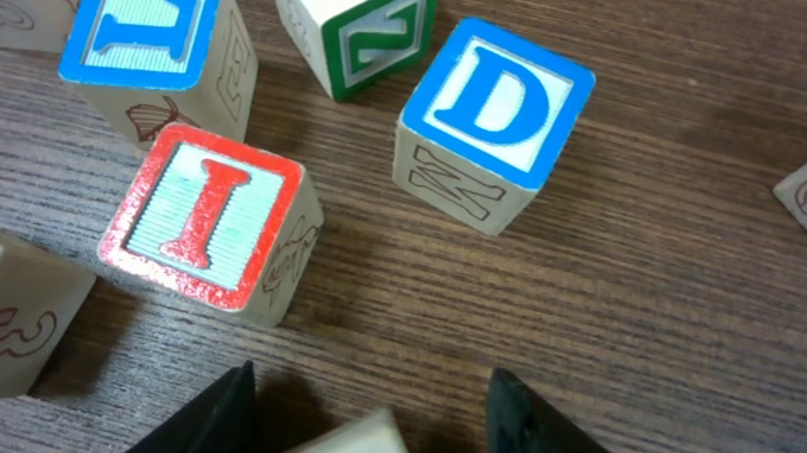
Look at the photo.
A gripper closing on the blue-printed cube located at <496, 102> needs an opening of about 31mm.
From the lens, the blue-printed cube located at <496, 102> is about 91mm away.
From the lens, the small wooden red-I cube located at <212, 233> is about 84mm away.
